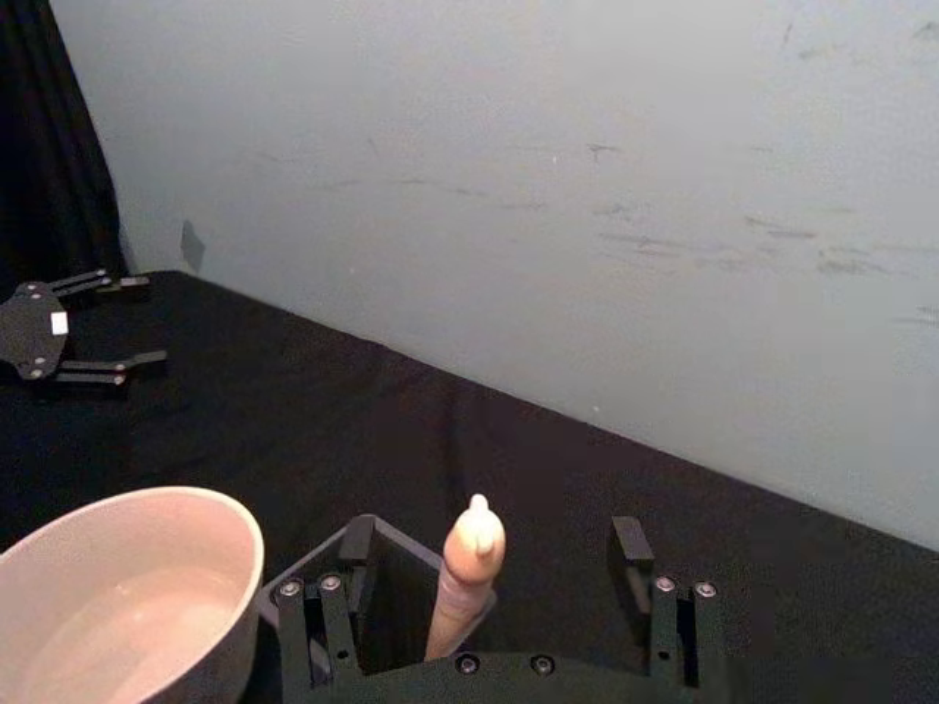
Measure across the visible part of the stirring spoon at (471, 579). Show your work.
Actual size: about 1.6 cm
Edge pixels: (440, 574), (493, 584)
Size in the image = sqrt((493 - 440)^2 + (584 - 574)^2) = 54 px
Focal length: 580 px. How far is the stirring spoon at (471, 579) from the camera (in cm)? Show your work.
Distance from the camera = focal length * actual size / size in the image = 580 * 1.6 / 54 = 17.2 cm
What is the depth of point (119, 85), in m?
0.762
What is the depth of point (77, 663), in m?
0.283
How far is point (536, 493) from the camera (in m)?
0.413
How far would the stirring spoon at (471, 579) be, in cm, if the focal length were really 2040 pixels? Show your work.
Distance from the camera = focal length * actual size / size in the image = 2040 * 1.6 / 54 = 60.4 cm
